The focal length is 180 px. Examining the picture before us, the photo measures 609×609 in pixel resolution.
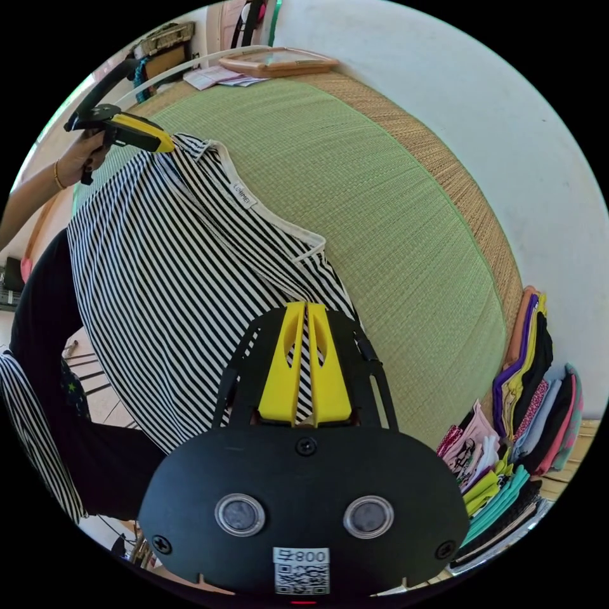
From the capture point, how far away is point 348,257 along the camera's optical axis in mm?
255

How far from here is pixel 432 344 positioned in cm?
27.3

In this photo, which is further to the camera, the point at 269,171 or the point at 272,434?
the point at 269,171

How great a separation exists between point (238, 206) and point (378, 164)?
0.29 m

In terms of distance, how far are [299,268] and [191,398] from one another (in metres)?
0.23

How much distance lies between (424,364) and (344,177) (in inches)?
14.18

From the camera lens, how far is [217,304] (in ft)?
0.70

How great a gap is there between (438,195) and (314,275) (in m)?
0.38

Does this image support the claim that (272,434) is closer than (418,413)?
Yes

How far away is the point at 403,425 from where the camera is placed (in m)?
0.26

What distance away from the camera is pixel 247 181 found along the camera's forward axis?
236 millimetres

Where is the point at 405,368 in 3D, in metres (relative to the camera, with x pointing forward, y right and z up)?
(0.262, 0.164, -0.100)

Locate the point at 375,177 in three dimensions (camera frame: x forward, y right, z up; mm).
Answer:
(271, 131, 250)

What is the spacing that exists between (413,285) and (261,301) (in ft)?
0.81

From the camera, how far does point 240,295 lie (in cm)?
21.9

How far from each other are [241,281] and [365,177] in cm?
28.9

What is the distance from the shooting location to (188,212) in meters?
0.21

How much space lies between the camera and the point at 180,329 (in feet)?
0.67

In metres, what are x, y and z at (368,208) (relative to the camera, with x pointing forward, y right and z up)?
(0.265, 0.104, 0.171)

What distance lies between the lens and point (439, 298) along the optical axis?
0.919 ft

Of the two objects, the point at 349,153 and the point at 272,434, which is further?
the point at 349,153
